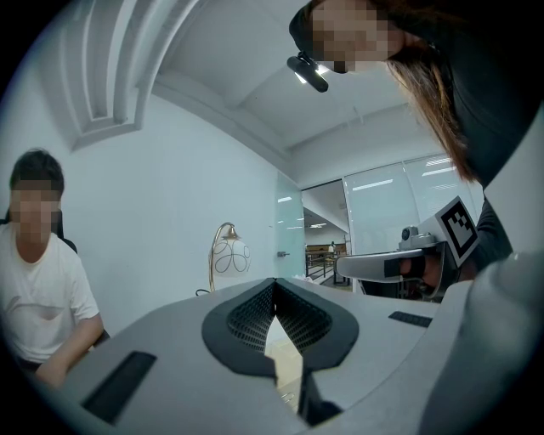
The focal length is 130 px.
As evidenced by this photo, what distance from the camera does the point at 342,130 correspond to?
228.2 centimetres

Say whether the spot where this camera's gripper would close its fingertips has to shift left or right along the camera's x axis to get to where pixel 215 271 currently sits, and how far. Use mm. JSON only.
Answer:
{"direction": "left", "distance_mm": 168}

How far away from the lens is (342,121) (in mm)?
2048

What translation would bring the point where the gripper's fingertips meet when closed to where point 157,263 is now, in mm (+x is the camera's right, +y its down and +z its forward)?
(-896, 310, 647)

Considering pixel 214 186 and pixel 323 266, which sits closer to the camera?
pixel 214 186

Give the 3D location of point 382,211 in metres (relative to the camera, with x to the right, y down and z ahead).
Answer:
(1.735, -0.088, 1.665)

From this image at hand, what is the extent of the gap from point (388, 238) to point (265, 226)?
6.156 ft

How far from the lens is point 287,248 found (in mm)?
2066

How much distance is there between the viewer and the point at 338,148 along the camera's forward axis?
7.587 ft

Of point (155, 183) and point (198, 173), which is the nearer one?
point (155, 183)

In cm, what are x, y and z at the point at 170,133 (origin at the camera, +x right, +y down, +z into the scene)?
(-100.9, -81.7, 92.8)

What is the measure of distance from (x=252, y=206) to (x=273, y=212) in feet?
1.338

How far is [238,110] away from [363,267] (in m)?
2.711

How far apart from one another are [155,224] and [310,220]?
2977mm

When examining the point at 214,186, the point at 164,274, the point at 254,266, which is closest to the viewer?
the point at 164,274

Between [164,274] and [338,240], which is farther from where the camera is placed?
[338,240]

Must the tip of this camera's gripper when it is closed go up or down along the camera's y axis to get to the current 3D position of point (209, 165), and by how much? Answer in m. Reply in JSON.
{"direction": "up", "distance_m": 0.608}

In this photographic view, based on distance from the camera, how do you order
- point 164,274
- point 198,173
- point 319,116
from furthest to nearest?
point 319,116
point 198,173
point 164,274

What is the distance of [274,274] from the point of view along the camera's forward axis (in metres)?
1.711

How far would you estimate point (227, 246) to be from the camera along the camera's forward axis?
0.342m

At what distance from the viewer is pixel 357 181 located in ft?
6.590

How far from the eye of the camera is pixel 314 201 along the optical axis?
290.6 centimetres

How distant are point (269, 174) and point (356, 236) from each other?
1762mm

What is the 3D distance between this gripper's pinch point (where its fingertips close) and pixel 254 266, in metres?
1.502

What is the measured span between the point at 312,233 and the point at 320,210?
627 mm

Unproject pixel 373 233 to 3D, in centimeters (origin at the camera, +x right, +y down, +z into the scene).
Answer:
(157.8, 26.1, 170.8)

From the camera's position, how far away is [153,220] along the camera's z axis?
2.590 ft
